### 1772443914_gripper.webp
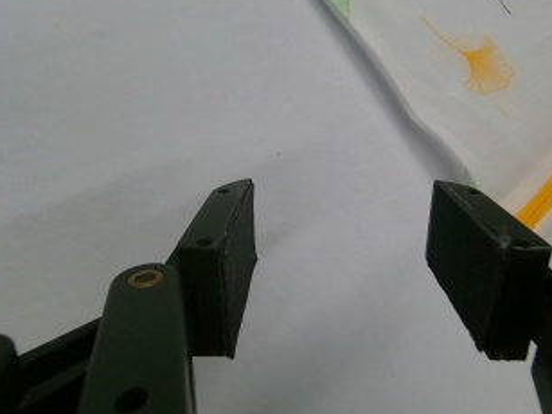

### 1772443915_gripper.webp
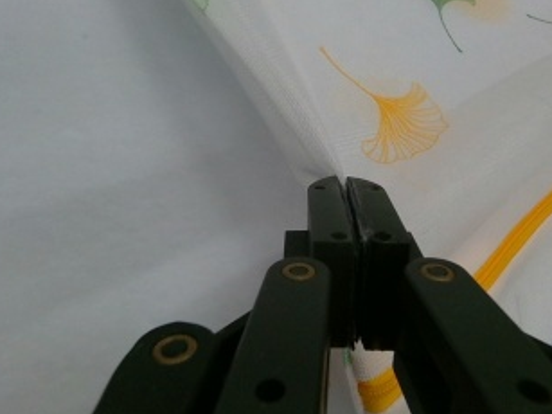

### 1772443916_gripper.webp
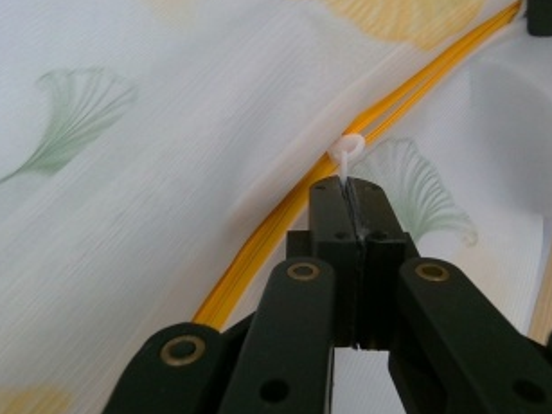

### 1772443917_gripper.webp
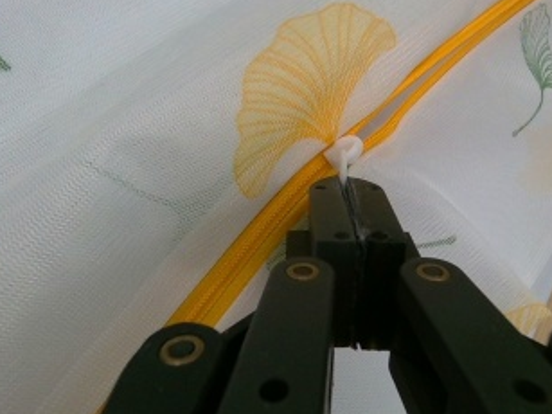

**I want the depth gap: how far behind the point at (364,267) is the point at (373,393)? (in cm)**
4.5 centimeters

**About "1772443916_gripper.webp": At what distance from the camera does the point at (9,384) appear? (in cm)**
10.2 centimeters

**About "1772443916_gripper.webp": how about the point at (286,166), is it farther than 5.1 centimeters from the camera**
yes

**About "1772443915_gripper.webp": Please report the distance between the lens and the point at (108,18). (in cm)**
15.4 centimeters

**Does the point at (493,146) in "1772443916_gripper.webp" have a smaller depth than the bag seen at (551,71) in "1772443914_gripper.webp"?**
yes

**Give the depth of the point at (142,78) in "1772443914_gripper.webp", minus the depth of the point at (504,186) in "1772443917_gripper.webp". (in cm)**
-2.4 centimeters

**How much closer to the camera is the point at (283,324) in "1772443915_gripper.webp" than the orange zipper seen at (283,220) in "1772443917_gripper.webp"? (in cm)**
5.8 centimeters

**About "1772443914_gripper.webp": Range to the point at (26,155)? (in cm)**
13.6 centimeters

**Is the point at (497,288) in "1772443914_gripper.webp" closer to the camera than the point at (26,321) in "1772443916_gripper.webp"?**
yes

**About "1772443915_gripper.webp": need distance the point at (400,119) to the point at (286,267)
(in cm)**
13.6 centimeters

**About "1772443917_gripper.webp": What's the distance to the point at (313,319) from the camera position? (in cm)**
6.2 centimeters

